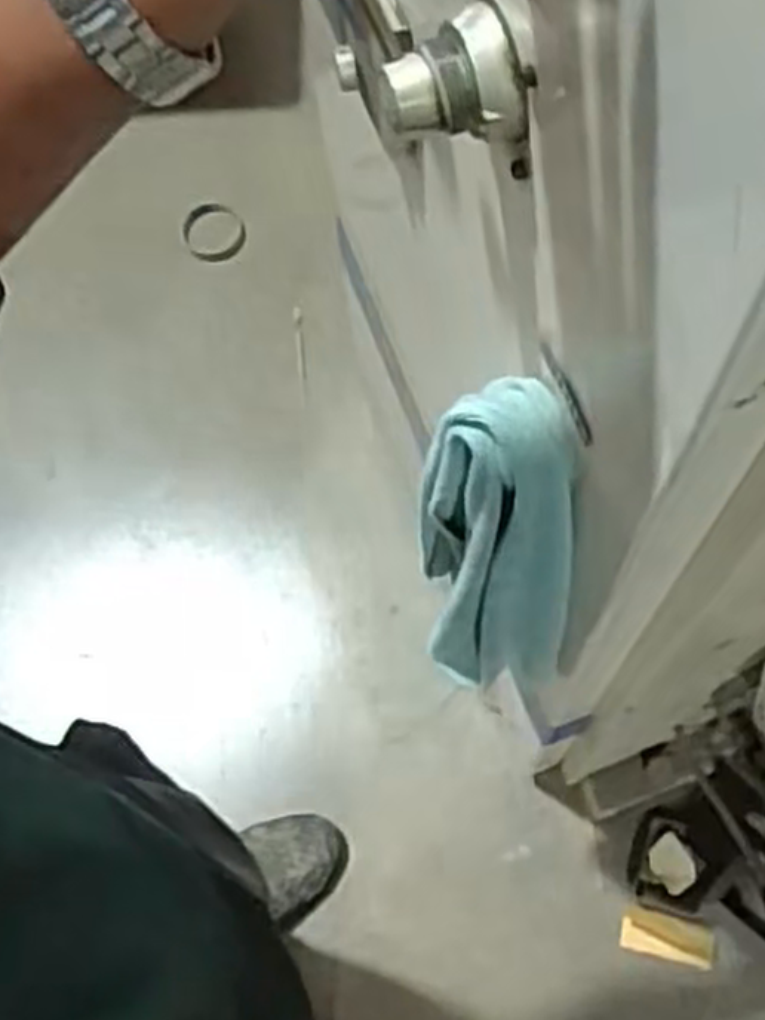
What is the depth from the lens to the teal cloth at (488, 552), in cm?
75.3
